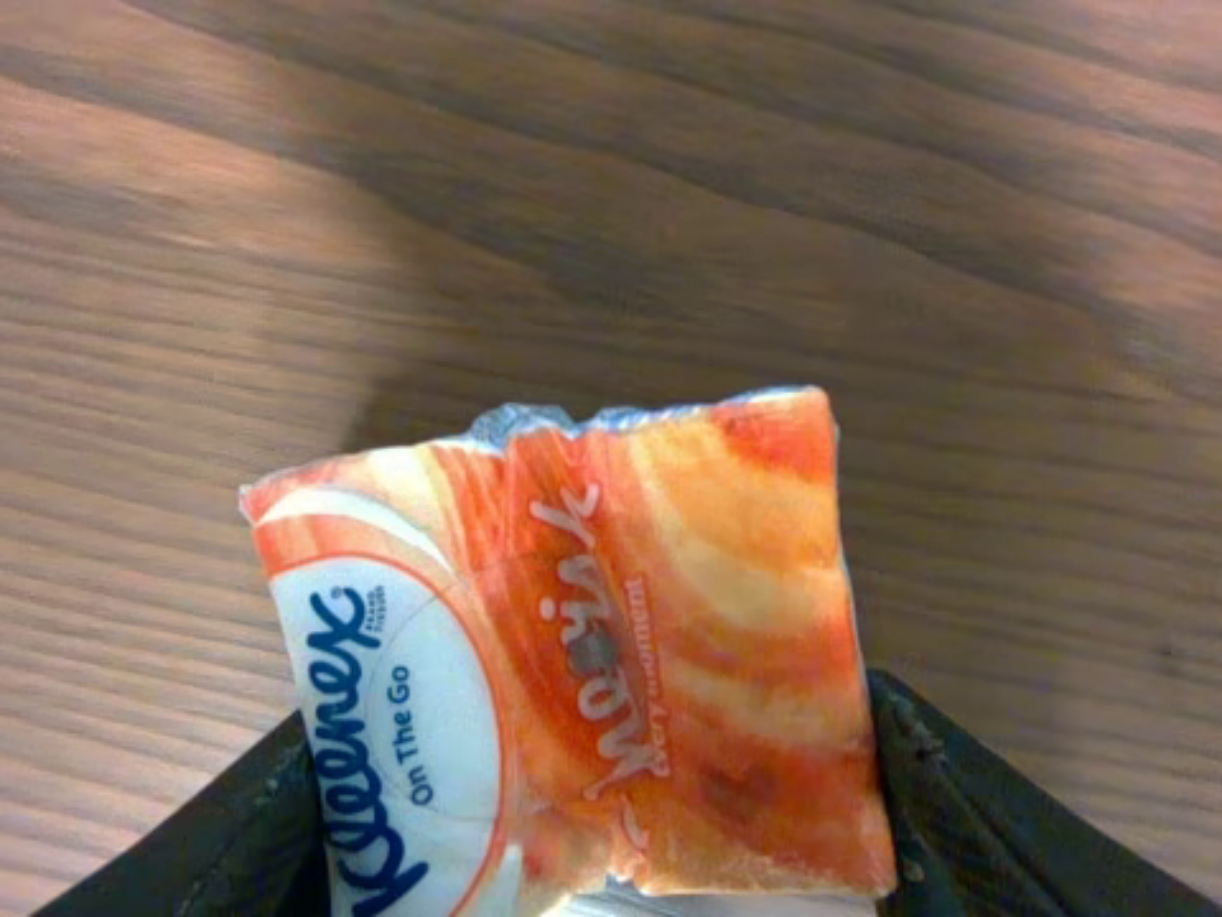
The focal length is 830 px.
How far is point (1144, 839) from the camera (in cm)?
11.0
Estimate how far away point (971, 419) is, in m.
0.116
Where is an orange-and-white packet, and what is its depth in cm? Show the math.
Position in the image: (563, 584)
Endpoints: (300, 703), (853, 627)
Size in the image = sqrt((853 - 300)^2 + (703 - 627)^2) = 558 px
Physical size ≈ 5.3 cm
Distance = focal length * physical size / size in the image = 830 * 5.3 / 558 = 7.9 cm
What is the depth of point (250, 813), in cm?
6.7
